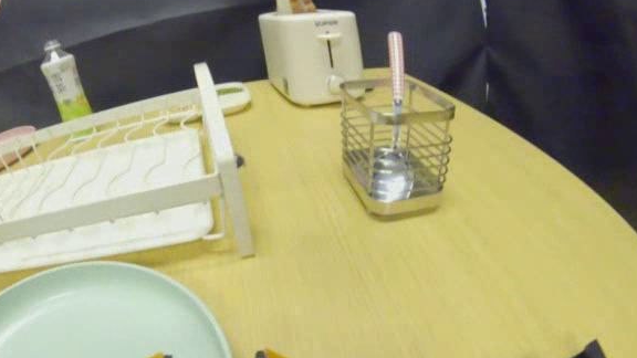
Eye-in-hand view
range the rack at pixel x=74, y=181 to the small tube at pixel x=65, y=82: 25.5 cm
the table at pixel x=406, y=296 ↔ the white toaster at pixel x=312, y=54 distance: 40.1 cm
the table at pixel x=406, y=296 depth from viewpoint: 21.2 cm
